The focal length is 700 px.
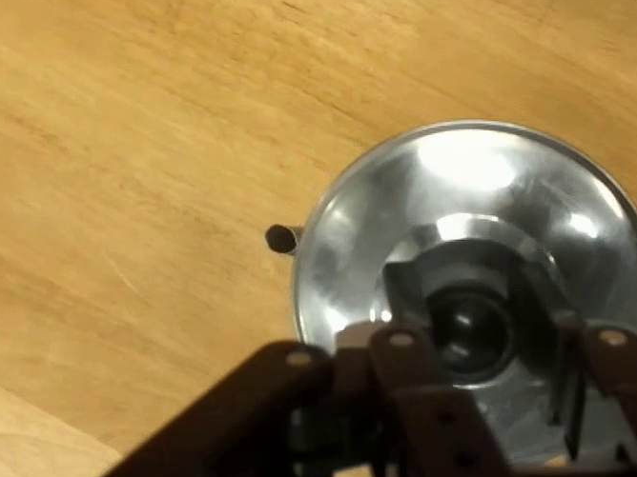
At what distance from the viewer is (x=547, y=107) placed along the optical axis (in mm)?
325

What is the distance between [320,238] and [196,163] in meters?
0.195

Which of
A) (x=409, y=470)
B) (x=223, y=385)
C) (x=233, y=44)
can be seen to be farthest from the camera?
(x=233, y=44)

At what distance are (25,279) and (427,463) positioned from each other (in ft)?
1.189

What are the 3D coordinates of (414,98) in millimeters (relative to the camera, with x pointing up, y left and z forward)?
(68, -47, 337)

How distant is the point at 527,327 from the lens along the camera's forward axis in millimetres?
159

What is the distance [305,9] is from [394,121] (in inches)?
2.70

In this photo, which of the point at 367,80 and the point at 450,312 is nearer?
the point at 450,312

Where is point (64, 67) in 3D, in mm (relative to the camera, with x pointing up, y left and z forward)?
(89, 131, 368)

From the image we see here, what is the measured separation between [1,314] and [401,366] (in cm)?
35.3

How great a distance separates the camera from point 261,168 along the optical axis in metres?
0.360

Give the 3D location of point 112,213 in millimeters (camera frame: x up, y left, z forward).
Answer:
(13, 111, 382)

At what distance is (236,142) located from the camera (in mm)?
359

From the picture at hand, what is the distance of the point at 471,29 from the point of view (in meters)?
0.325

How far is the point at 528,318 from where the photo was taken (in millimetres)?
158

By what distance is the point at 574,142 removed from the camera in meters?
0.327

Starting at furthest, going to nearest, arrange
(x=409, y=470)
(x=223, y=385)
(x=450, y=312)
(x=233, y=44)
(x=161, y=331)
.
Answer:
(x=161, y=331) → (x=233, y=44) → (x=450, y=312) → (x=223, y=385) → (x=409, y=470)

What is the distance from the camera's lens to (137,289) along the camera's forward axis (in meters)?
0.390

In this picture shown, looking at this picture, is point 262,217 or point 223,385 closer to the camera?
point 223,385

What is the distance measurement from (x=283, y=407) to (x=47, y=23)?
32.0 cm

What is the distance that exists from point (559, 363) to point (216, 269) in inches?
10.24

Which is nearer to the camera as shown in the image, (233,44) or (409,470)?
(409,470)

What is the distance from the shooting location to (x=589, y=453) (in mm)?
120
